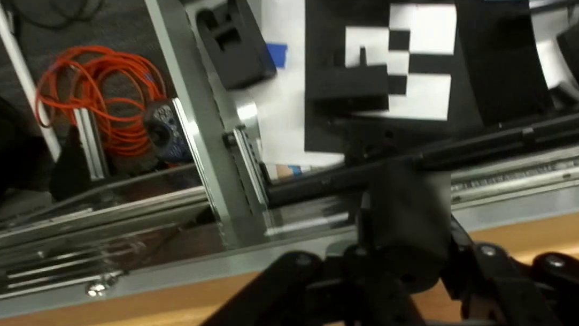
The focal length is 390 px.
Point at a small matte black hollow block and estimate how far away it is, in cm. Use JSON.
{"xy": [232, 38], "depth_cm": 36.7}
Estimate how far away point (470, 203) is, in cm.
25.2
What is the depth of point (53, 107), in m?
1.196
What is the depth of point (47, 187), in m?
1.296
